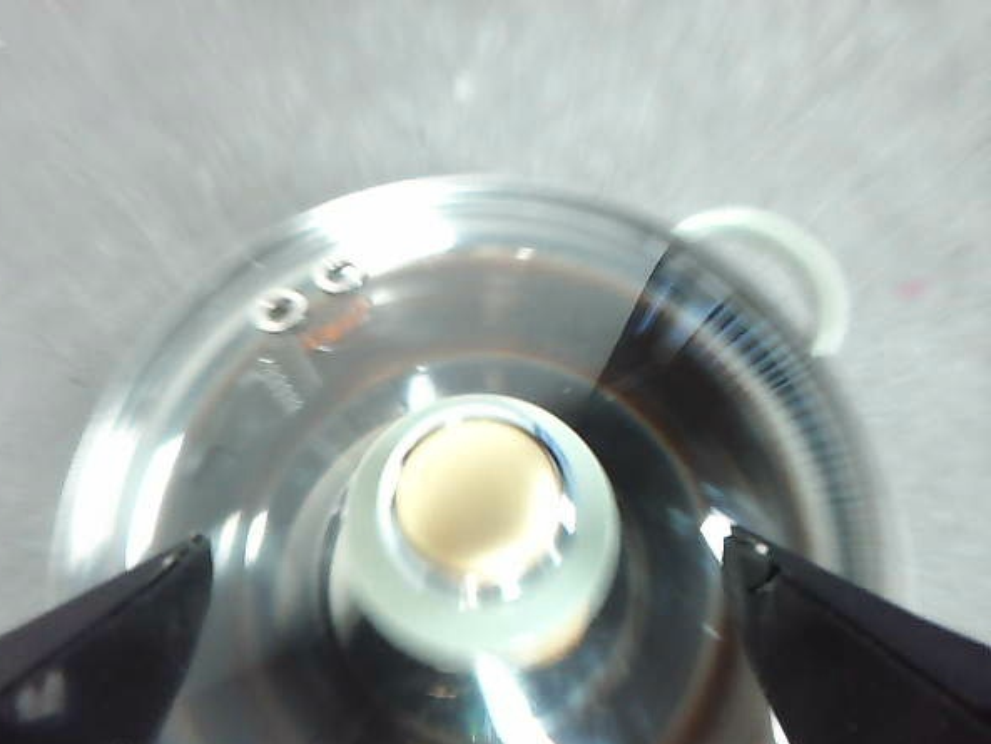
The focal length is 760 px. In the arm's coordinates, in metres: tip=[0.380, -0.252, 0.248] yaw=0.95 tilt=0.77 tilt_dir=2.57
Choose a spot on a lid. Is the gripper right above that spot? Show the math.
Lid: at (221, 417)
Where the gripper would land: (478, 599)
Gap right in the picture ≈ -0.088 m
Gap up in the picture ≈ 0.070 m
Picture right, in the arm's axes = (cos(yaw), sin(yaw)) = (cos(0.95), sin(0.95)) = (0.582, 0.813)
Picture up, in the arm's axes = (-sin(yaw), cos(yaw)) = (-0.813, 0.582)
Move = gap right · picture right + gap up · picture up = -0.088 · (0.582, 0.813) + 0.070 · (-0.813, 0.582) = (-0.108, -0.031) m
New position = tip + move = (0.380, -0.252) + (-0.108, -0.031) = (0.272, -0.283) m
Distance to move = √((-0.108)² + (-0.031)²) = 0.112 m
Lined up (within 0.02 m)? 0.112 ≥ 0.02, so no
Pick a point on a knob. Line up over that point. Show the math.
Knob: at (473, 534)
Where the gripper would land: (478, 599)
Gap right in the picture ≈ -0.001 m
Gap up in the picture ≈ 0.014 m
Picture right, in the arm's axes = (cos(yaw), sin(yaw)) = (cos(0.95), sin(0.95)) = (0.582, 0.813)
Picture up, in the arm's axes = (-sin(yaw), cos(yaw)) = (-0.813, 0.582)
Move = gap right · picture right + gap up · picture up = -0.001 · (0.582, 0.813) + 0.014 · (-0.813, 0.582) = (-0.012, 0.007) m
New position = tip + move = (0.380, -0.252) + (-0.012, 0.007) = (0.368, -0.245) m
Distance to move = √((-0.012)² + 0.007²) = 0.014 m
Lined up already (within 0.02 m)? 0.014 < 0.02, so yes
